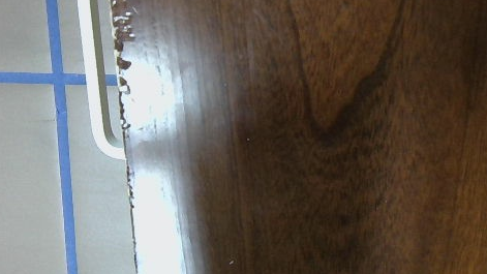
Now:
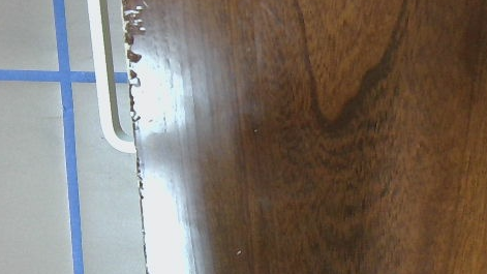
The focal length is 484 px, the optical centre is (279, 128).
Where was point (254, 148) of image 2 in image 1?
[247, 157]
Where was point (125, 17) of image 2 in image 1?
[114, 23]
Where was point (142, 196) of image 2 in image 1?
[132, 206]
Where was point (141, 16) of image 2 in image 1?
[130, 22]
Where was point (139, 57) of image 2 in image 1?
[128, 64]
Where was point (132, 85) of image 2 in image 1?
[122, 92]
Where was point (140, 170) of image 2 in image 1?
[130, 178]
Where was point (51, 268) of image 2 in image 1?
[44, 272]
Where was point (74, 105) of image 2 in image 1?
[68, 108]
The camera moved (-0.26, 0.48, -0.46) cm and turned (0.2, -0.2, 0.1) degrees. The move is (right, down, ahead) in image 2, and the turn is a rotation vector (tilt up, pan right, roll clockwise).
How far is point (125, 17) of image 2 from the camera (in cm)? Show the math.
In image 1: (114, 23)
Lens distortion: small
Without the rotation = (114, 23) rotated by (-0.2, 0.2, -0.1) degrees = (116, 25)
Shift in x = 116 - 125 = -9 px, too small to triangulate
Estimated depth: about 22.0 cm
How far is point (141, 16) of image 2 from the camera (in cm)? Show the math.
In image 1: (130, 22)
Lens distortion: small
Without the rotation = (130, 22) rotated by (-0.2, 0.2, -0.1) degrees = (132, 24)
Shift in x = 132 - 141 = -9 px, too small to triangulate
Estimated depth: about 22.0 cm
